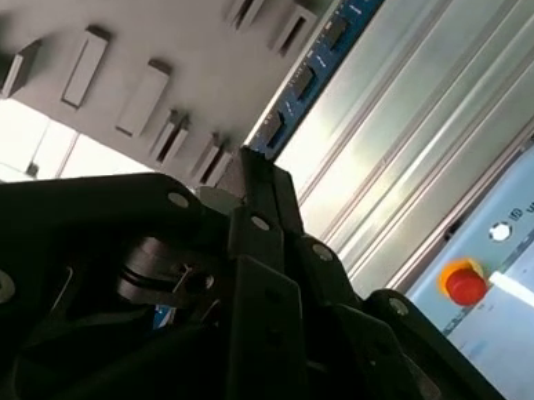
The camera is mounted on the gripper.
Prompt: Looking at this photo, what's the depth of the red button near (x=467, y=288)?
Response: around 42.7 cm

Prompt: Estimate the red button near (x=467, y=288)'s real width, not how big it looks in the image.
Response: around 3.0 cm

